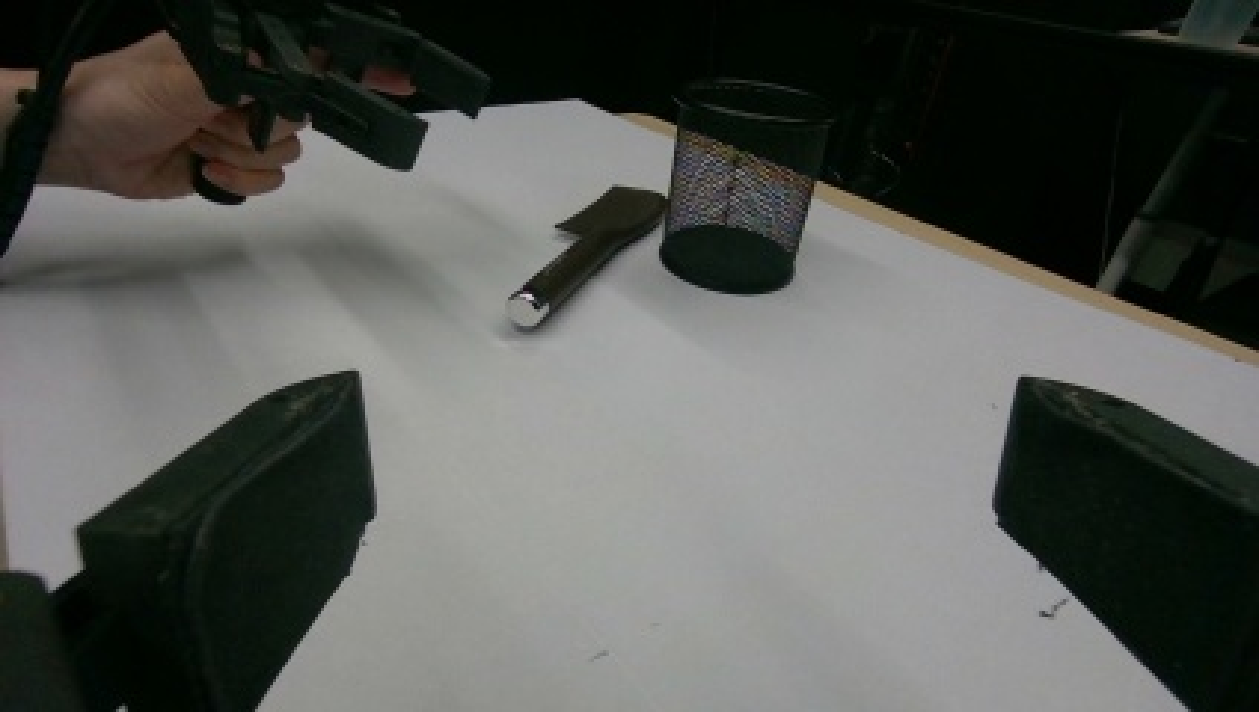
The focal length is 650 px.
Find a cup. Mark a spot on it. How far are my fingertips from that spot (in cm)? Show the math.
Where the fingertips would meet: pixel (679, 393), depth ≈ 11.2 cm
Cup: pixel (752, 126), depth ≈ 31.9 cm
Ahead = object depth − fingertip depth = 31.9 − 11.2 = 20.7 cm
Right of the fingertips ≈ 5.3 cm
Down from the fingertips ≈ -12.0 cm
Total distance = √(ahead² + right² + down²) = √(20.7² + 5.3² + (-12.0)²) = 24.5 cm
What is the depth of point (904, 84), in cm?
168.3
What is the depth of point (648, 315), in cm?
33.9
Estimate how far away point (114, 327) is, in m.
0.289
